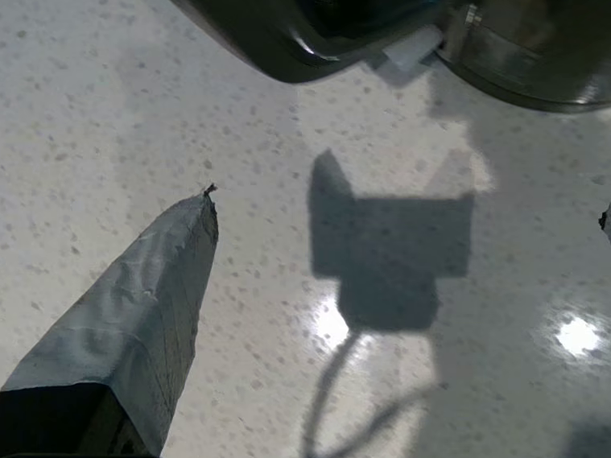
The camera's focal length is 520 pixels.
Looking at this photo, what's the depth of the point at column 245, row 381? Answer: 230 mm.
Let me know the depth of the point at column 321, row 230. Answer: 223 mm.
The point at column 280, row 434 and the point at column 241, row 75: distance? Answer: 156 mm.
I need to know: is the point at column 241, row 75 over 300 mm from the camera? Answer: Nope.
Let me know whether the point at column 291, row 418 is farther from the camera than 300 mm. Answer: Nope.
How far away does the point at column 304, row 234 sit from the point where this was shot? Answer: 225 mm.
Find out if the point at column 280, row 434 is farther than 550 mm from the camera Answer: Nope.
